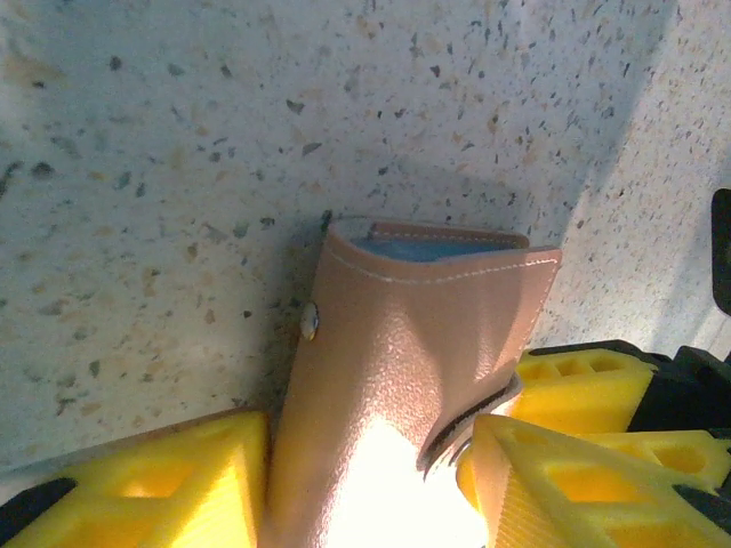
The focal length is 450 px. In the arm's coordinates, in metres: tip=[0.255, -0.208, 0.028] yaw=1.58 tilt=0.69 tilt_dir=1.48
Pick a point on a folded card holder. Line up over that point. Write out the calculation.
Folded card holder: at (400, 344)
Going straight down, the gripper lands at: (371, 436)
Gap right in the image ≈ 0.002 m
Gap up in the image ≈ 0.028 m
Image right, in the arm's axes = (cos(yaw), sin(yaw)) = (cos(1.58), sin(1.58)) = (-0.009, 1.000)
Image up, in the arm's axes = (-sin(yaw), cos(yaw)) = (-1.000, -0.009)
Move = gap right * image right + gap up * image up = 0.002 * (-0.009, 1.000) + 0.028 * (-1.000, -0.009) = (-0.028, 0.002) m
Goal = tip + move = (0.255, -0.208) + (-0.028, 0.002) = (0.227, -0.206) m
Length of the move = sqrt((-0.028)^2 + 0.002^2) = 0.028 m
Lined up before the move (within 0.02 m)? 0.028 >= 0.02, so no
